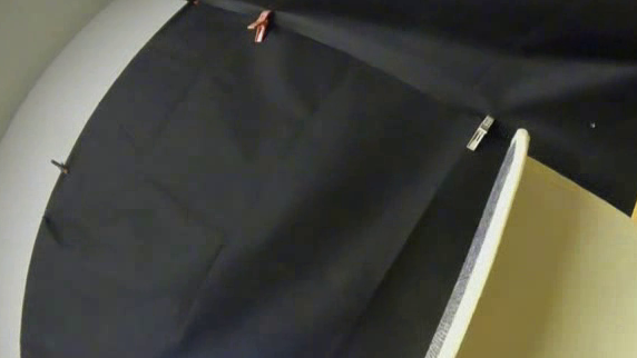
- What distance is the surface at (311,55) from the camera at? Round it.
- 43 inches.
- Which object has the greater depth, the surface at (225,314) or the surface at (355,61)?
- The surface at (355,61).
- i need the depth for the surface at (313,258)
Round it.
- 35 inches.
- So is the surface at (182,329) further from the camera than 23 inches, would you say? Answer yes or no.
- Yes.
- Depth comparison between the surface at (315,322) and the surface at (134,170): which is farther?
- The surface at (134,170).
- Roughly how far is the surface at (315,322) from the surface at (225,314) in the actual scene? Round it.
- 10 inches.
